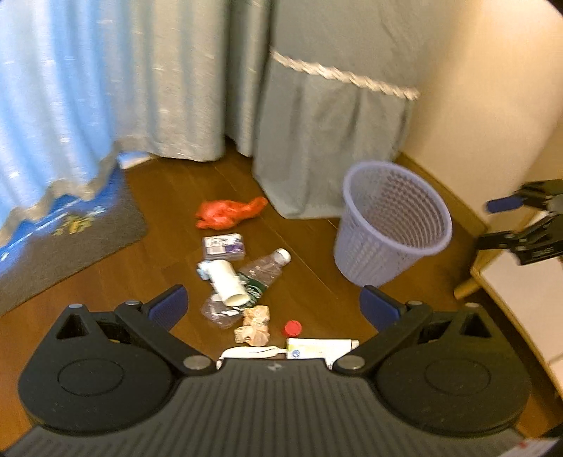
If the camera's axes are x right, y down, z forward, what are the coordinates of the white paper cup relative to the camera, in millimeters?
=> (-96, 105, 481)
Relative to the camera, what is the 3D location of the white tube? Give three values in millimeters along the axes x right, y down, z forward.
=> (70, 233, 457)
